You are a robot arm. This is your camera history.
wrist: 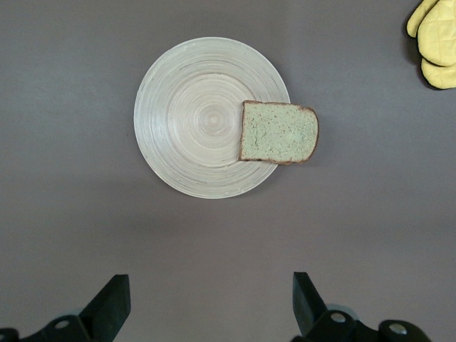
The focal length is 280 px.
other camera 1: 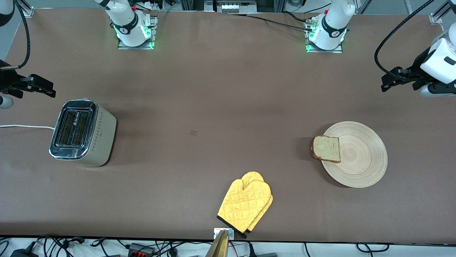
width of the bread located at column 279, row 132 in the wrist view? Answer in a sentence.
The estimated width of the bread located at column 279, row 132 in the wrist view is 5.5 inches.
